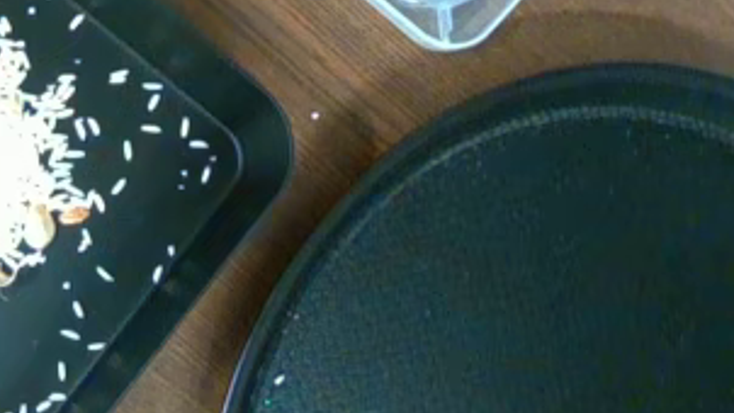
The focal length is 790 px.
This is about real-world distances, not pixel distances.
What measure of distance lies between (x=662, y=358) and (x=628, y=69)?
0.414 ft

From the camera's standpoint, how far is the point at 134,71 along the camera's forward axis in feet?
0.951

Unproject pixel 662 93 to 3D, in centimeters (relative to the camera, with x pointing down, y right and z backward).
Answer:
(-4.8, 12.4, -35.4)

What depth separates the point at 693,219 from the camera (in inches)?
14.48

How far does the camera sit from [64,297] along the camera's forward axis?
0.278m

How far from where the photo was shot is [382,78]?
325 mm

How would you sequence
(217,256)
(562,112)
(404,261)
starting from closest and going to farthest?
(217,256)
(404,261)
(562,112)

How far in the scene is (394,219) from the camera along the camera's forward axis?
1.043 feet

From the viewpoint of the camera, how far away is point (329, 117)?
317 mm

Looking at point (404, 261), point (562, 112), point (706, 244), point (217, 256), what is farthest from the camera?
point (706, 244)

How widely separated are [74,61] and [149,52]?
0.091ft

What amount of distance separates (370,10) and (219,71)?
0.079 meters

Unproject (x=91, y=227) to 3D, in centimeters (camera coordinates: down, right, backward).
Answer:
(0.8, -10.2, -28.2)

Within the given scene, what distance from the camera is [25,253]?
0.896ft

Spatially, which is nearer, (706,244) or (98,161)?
(98,161)

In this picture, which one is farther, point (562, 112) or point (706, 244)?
point (706, 244)

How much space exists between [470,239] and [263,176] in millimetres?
94

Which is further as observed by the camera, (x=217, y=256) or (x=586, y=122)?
(x=586, y=122)

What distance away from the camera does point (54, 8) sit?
0.922 ft

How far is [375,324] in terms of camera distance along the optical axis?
0.313 meters

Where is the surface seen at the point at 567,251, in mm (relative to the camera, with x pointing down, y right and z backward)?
(19, 83, -345)

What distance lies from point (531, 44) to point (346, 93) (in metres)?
0.086

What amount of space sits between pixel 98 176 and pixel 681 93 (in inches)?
9.66
